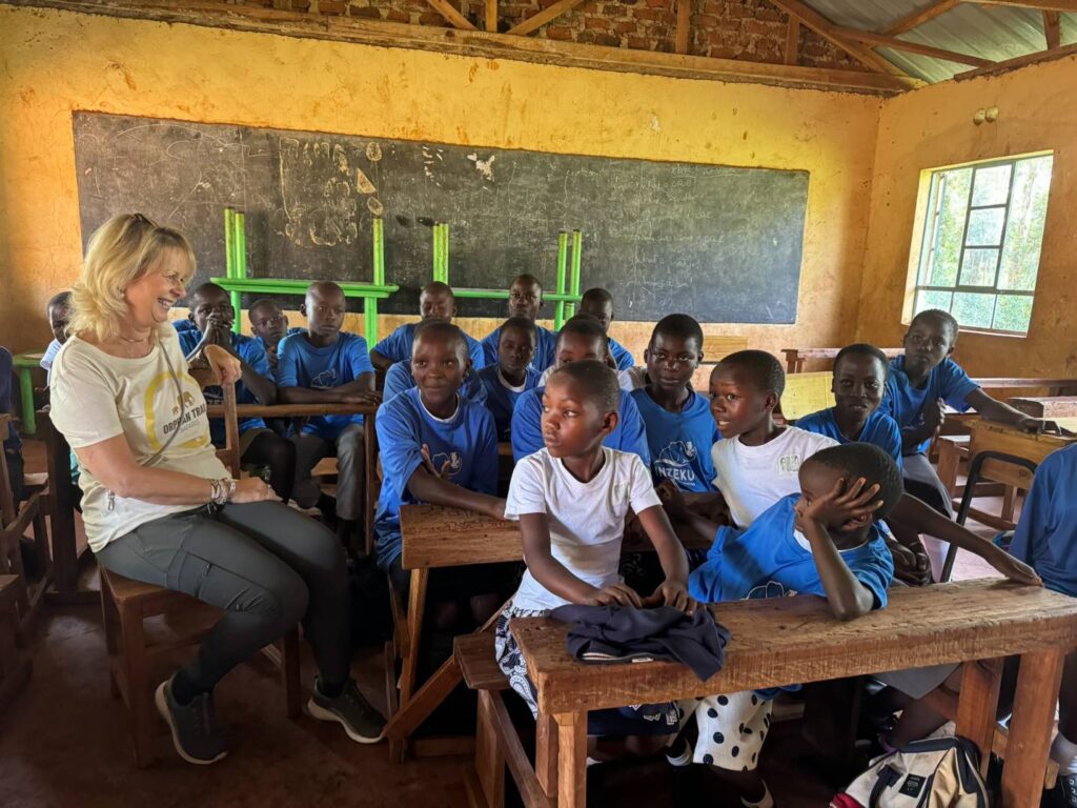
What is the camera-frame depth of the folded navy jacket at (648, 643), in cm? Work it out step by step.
Edge pixels: (546, 616), (727, 644)
Physical span across the view ≈ 28.7 cm
Span in the image = √((727 − 546)² + (644 − 616)²) = 183 px
Focal length ≈ 710 px
Depth = focal length × physical span / span in the image = 710 × 28.7 / 183 = 111.3 cm
